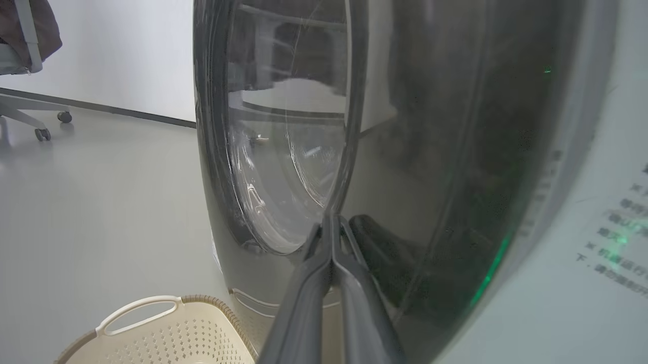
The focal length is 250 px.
### Say the depth of the spot at [48, 77].
131.0cm

### Tell me how far into the scene the spot at [213, 308] sits, measured from the camera.
36.5cm

### depth of the spot at [59, 265]
50.5cm

### Hey, which is nearer the camera, the spot at [136, 336] or the spot at [67, 215]?
The spot at [136, 336]

### depth from camera for the spot at [172, 250]
60.8cm

